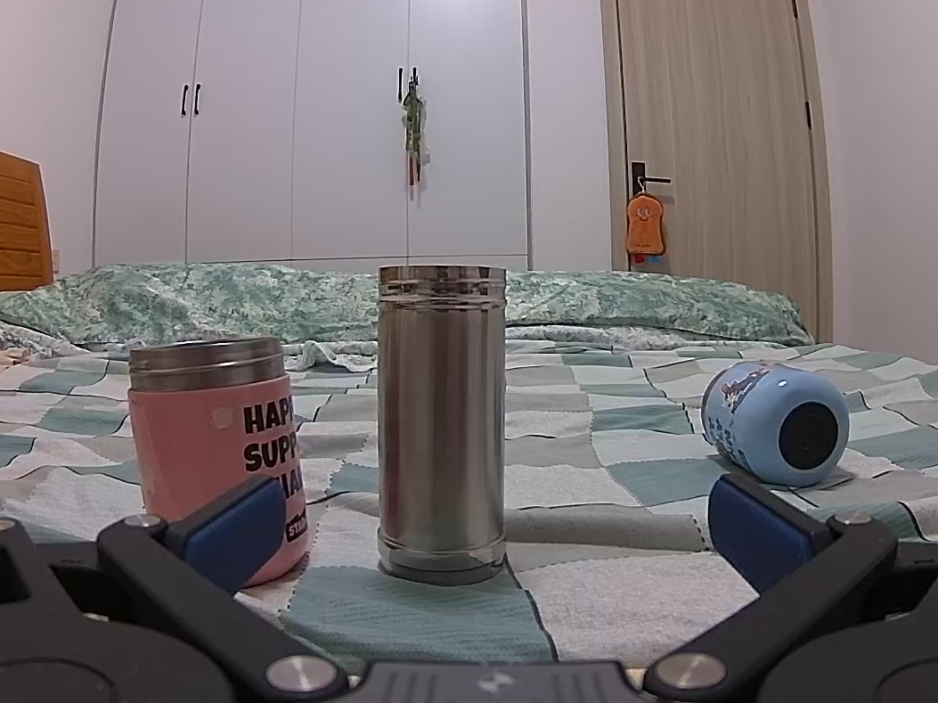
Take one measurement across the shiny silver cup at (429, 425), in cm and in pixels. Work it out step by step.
Physical size ≈ 5.8 cm
Edges: (378, 425), (503, 425)
Size in the image = 503 - 378 = 125 px
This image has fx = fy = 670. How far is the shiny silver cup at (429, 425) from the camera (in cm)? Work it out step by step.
Distance from the camera = focal length × physical size / size in the image = 670 × 5.8 / 125 = 31.1 cm
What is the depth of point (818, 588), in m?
0.075
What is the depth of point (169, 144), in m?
2.278
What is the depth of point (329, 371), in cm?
100.2
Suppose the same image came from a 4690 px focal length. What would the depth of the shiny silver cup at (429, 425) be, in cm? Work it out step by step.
Distance from the camera = focal length × physical size / size in the image = 4690 × 5.8 / 125 = 217.6 cm
